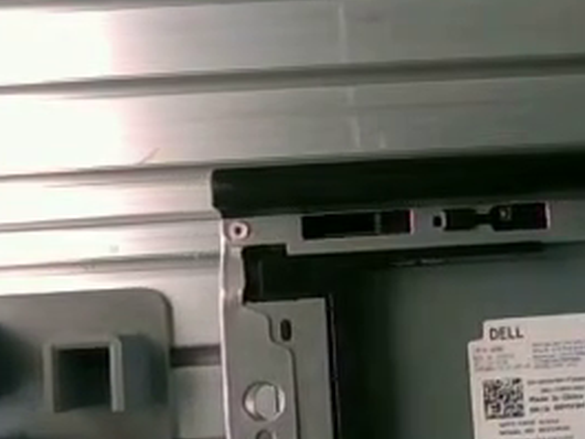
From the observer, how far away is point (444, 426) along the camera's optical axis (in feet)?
0.705

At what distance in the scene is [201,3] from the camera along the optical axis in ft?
1.295

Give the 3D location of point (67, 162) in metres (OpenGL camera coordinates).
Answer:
(-0.097, 0.024, -0.390)

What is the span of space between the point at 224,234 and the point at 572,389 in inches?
3.77

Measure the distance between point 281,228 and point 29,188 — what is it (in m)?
0.208

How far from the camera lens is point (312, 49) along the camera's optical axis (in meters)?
0.389

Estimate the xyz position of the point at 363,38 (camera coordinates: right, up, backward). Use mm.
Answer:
(31, 78, -389)

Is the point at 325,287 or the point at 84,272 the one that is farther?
the point at 84,272

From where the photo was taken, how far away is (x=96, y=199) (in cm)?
38.7

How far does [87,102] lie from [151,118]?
2.9 cm

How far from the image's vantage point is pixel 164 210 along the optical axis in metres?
0.385

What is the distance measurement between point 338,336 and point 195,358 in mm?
178

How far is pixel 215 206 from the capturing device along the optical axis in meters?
0.212

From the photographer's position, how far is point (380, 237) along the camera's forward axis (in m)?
0.212

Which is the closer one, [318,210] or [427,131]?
[318,210]

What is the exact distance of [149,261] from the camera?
0.383m

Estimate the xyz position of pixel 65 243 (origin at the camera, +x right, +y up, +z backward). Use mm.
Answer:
(-98, -11, -386)

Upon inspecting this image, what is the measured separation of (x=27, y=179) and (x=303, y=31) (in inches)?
5.35

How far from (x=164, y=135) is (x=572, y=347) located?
22.5 cm

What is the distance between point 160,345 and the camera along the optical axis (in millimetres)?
373

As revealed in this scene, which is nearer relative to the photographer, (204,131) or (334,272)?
(334,272)
